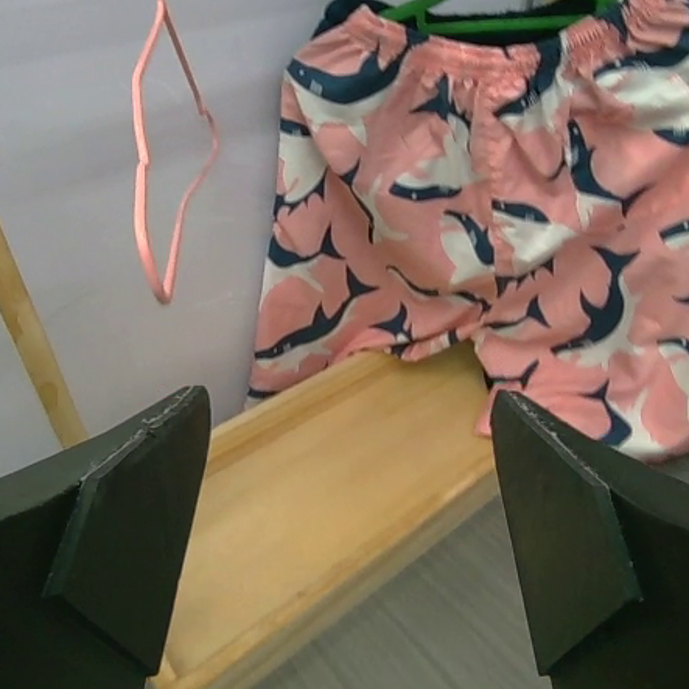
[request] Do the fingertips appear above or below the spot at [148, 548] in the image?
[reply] above
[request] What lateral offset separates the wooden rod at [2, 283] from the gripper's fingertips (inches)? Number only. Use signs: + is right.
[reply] -7.5
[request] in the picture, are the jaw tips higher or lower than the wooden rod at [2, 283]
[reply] lower
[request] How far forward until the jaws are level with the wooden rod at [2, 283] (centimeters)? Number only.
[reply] 14.6
